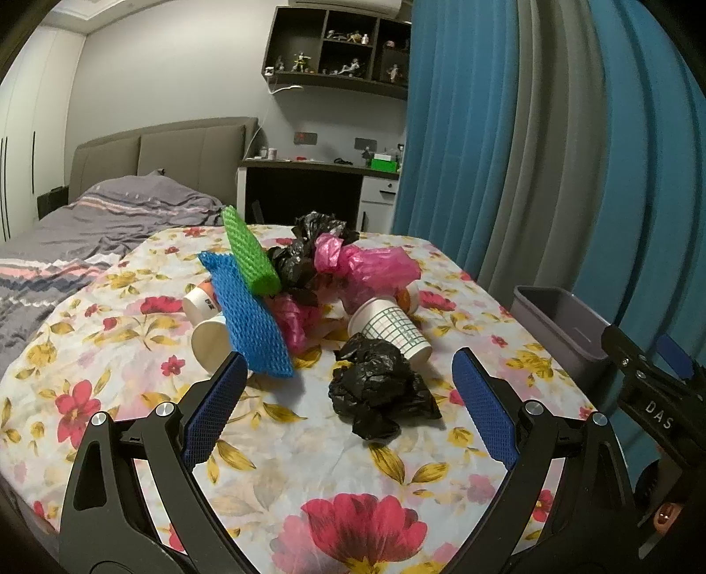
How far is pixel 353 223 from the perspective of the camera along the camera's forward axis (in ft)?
5.290

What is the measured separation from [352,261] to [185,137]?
1.873 m

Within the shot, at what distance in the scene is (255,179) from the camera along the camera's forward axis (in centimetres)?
151.6

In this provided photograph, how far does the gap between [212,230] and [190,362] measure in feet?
1.652

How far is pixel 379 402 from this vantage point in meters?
0.203

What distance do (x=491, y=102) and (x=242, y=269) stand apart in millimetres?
836

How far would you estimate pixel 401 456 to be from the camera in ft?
0.610

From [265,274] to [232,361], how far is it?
0.177 meters

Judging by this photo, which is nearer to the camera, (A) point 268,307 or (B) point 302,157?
(A) point 268,307

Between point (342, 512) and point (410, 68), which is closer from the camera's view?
point (342, 512)

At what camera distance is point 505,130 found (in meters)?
0.568

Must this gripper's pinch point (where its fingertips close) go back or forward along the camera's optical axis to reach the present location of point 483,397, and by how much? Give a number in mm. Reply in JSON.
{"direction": "back", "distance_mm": 50}

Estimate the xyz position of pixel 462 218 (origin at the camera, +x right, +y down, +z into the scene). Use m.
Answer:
(0.381, -0.213, 0.841)

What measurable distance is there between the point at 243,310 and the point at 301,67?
1934 millimetres

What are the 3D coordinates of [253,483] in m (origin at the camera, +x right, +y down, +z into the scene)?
(-0.071, 0.148, 0.146)

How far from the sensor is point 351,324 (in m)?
0.295

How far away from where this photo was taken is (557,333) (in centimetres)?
32.1

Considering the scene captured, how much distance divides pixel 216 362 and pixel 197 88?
219.6 cm

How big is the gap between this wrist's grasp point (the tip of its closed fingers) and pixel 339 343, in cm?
18.9

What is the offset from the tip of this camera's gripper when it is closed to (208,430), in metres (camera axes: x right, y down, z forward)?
(-0.046, 0.014, -0.062)

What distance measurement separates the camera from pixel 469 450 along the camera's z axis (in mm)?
190

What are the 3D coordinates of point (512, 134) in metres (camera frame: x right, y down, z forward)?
(0.447, -0.403, 0.558)

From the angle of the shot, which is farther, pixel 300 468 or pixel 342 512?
pixel 300 468

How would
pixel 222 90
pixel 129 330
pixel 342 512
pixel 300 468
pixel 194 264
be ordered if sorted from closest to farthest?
pixel 342 512
pixel 300 468
pixel 129 330
pixel 194 264
pixel 222 90

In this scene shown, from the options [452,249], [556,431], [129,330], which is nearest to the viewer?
[556,431]

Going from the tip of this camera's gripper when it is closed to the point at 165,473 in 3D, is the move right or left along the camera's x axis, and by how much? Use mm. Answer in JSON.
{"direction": "left", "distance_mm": 45}

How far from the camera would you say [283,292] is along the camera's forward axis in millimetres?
291
